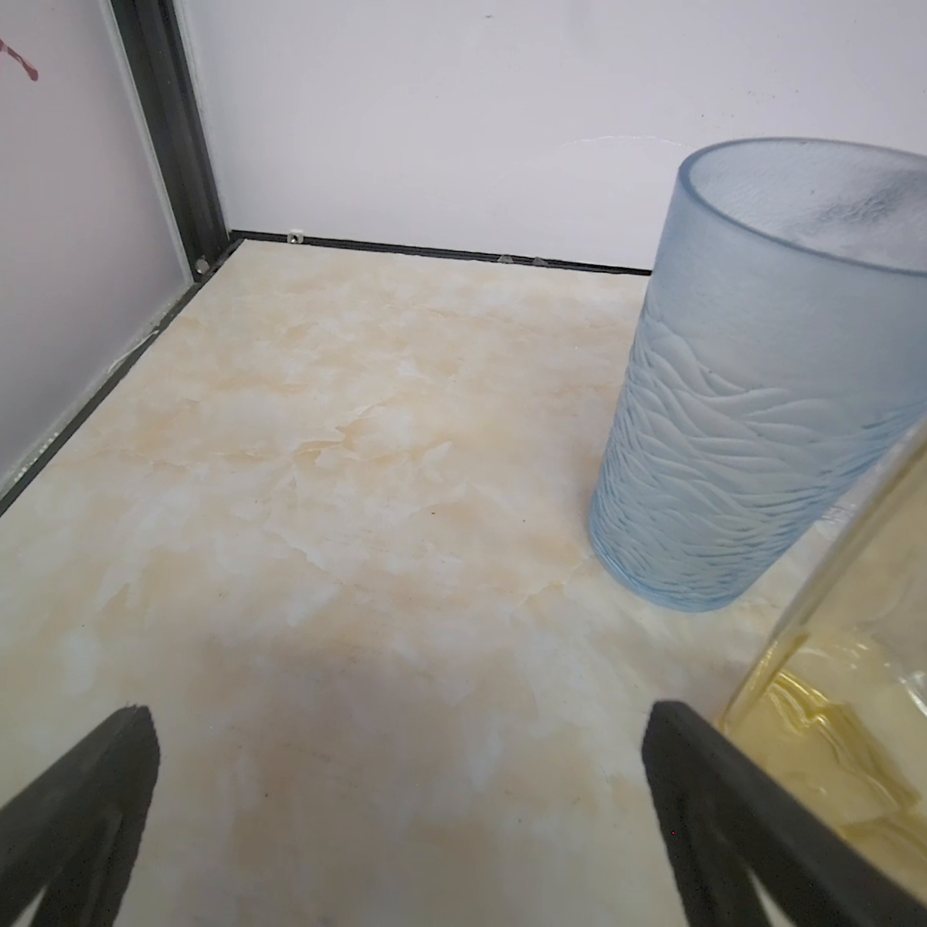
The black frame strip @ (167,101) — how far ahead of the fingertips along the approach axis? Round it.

39cm

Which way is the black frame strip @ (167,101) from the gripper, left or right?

Left

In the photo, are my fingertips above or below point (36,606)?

Below

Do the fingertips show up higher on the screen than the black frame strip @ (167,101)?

No

